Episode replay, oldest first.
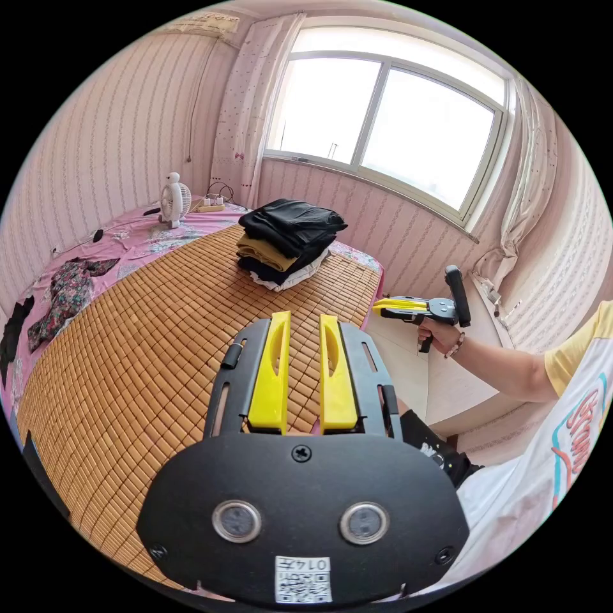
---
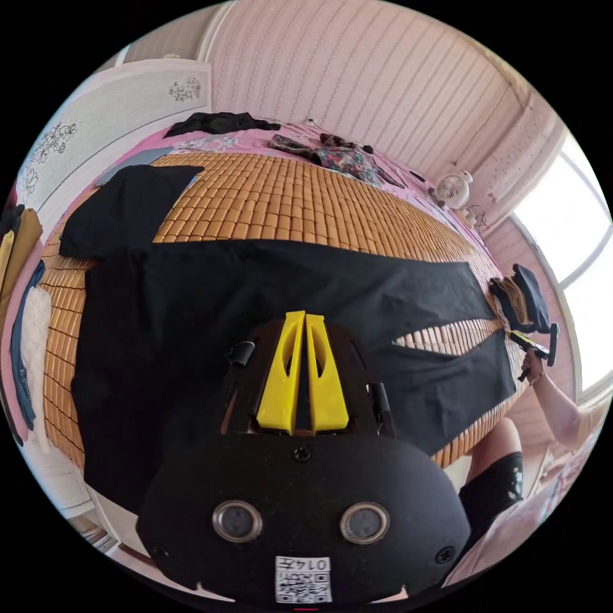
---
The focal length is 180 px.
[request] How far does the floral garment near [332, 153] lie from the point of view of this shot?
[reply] 55.0 cm
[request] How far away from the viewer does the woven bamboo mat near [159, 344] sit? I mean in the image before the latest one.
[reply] 35.9 cm
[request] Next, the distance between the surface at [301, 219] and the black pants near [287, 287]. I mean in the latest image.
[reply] 19.3 cm
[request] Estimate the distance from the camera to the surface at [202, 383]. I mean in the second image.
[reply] 18.7 cm
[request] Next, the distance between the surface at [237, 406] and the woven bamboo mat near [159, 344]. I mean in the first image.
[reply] 46.1 cm
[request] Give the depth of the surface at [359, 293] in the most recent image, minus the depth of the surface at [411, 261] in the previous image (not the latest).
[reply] -106.6 cm
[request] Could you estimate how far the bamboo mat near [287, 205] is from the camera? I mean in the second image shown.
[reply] 38.2 cm
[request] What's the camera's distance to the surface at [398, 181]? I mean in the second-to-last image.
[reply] 113.1 cm
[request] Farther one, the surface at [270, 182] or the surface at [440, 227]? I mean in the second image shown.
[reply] the surface at [440, 227]
